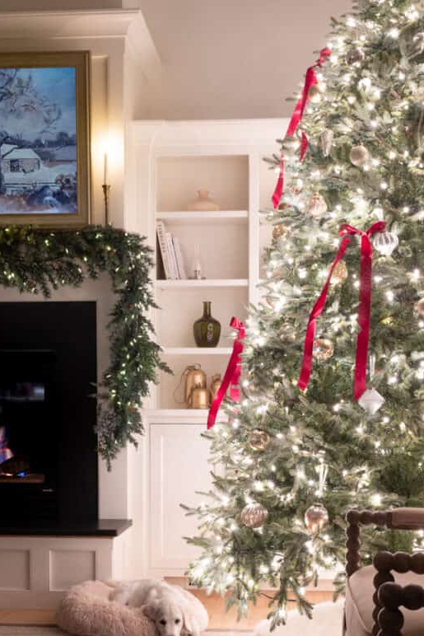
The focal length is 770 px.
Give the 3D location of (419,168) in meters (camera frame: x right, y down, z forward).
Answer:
(0.71, -0.51, 2.64)

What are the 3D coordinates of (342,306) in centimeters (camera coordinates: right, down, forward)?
(46, -4, 269)

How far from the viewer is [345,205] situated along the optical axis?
2.76 m

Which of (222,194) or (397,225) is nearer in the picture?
(397,225)

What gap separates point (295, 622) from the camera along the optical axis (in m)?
3.25

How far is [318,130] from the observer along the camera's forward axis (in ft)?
9.40

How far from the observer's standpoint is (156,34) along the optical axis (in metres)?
4.54

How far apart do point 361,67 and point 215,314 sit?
1916 mm

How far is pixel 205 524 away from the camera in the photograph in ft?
8.83

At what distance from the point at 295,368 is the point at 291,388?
82 millimetres

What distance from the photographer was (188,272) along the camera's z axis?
4.41 m

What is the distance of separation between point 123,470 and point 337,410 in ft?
4.89

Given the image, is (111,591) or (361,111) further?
(111,591)

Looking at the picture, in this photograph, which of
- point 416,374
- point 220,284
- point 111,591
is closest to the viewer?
point 416,374

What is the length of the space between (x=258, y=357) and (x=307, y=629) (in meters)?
1.26

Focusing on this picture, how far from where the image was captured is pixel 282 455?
102 inches

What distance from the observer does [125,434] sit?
11.9ft

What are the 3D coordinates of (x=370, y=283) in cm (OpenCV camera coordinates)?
(52, -11, 250)

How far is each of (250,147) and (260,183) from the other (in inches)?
10.6

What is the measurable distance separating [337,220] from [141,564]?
2.18m

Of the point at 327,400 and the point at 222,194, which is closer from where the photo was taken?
the point at 327,400

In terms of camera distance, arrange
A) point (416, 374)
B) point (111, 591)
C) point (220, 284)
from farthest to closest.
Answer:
point (220, 284)
point (111, 591)
point (416, 374)

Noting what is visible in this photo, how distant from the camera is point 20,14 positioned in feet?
12.6
